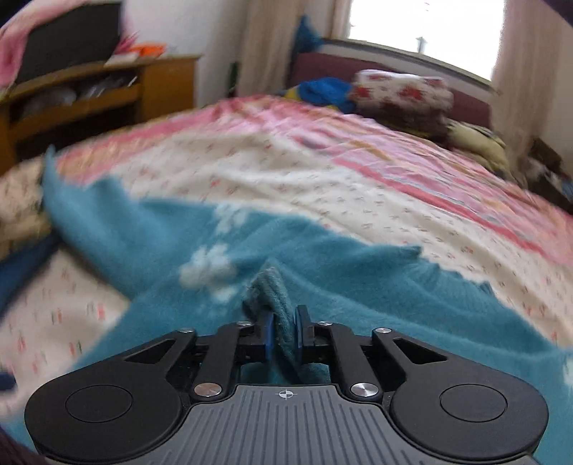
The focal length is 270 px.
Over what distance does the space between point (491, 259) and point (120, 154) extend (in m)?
0.684

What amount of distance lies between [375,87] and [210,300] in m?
1.513

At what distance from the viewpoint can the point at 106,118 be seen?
88.8 centimetres

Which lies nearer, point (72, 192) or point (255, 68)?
point (72, 192)

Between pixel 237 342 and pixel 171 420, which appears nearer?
pixel 171 420

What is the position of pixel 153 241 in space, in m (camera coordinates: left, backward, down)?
(0.120, -0.219, -0.005)

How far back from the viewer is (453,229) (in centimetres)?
35.2

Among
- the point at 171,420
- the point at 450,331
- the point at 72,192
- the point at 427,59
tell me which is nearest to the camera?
the point at 171,420

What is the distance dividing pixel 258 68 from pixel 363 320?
7.135 feet

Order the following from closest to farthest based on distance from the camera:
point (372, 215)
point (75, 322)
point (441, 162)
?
point (75, 322)
point (372, 215)
point (441, 162)

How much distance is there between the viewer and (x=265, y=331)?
0.099 metres

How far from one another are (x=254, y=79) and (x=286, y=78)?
0.868ft

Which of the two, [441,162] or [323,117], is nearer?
[441,162]

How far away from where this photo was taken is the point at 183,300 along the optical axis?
17.3 cm

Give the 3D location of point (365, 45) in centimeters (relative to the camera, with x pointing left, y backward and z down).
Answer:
(-62.3, -161.7, -160.6)

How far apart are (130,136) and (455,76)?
2119mm

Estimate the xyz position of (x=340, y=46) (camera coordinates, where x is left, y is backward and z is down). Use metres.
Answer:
(-0.432, -1.695, -1.634)

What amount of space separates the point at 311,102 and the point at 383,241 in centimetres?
154.7

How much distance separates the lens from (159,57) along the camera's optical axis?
891 mm

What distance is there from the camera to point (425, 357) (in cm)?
7.1

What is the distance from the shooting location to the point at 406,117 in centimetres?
127.0

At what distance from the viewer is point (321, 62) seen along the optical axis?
66.67 inches

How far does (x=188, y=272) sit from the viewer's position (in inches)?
7.36
